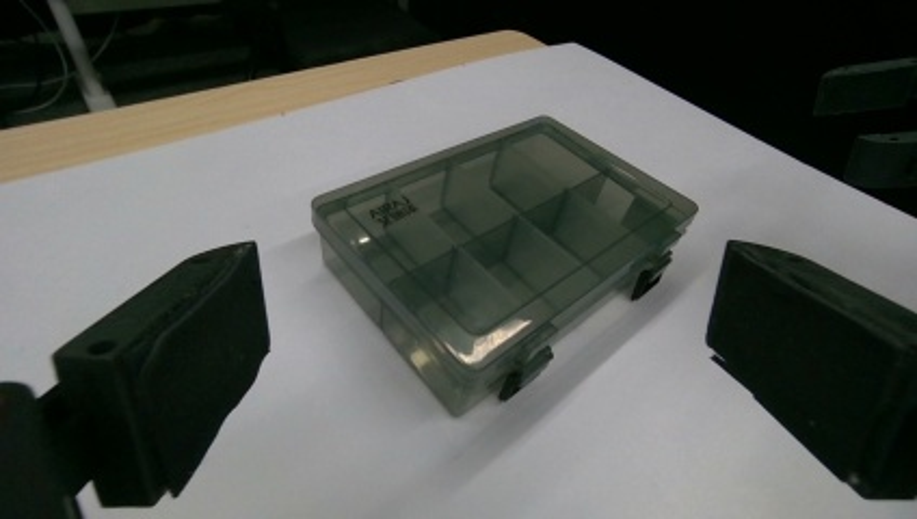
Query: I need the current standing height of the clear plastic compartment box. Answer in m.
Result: about 0.051 metres
